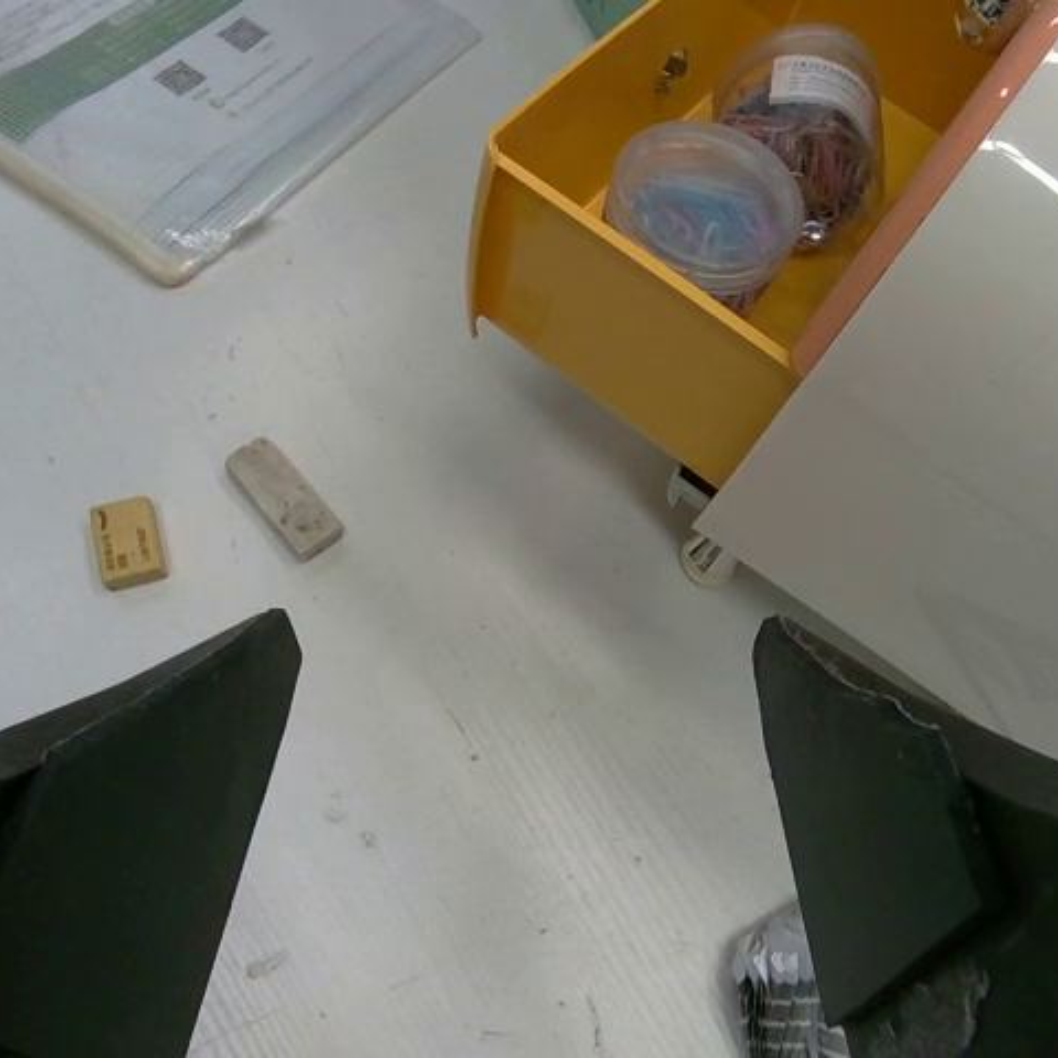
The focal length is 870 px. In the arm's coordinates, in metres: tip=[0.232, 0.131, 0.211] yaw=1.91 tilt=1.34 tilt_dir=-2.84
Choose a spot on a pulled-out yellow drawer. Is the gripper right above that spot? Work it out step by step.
Pulled-out yellow drawer: at (699, 375)
Spot straight below the gripper: (459, 810)
Gap right in the image ≈ 0.052 m
Gap up in the image ≈ 0.095 m
Image right, in the arm's axes = (cos(yaw), sin(yaw)) = (cos(1.91), sin(1.91)) = (-0.333, 0.943)
Image up, in the arm's axes = (-sin(yaw), cos(yaw)) = (-0.943, -0.333)
Move = gap right · image right + gap up · image up = 0.052 · (-0.333, 0.943) + 0.095 · (-0.943, -0.333) = (-0.107, 0.017) m
New position = tip + move = (0.232, 0.131) + (-0.107, 0.017) = (0.125, 0.148) m
Distance to move = √((-0.107)² + 0.017²) = 0.108 m
Lined up (within 0.02 m)? 0.108 ≥ 0.02, so no
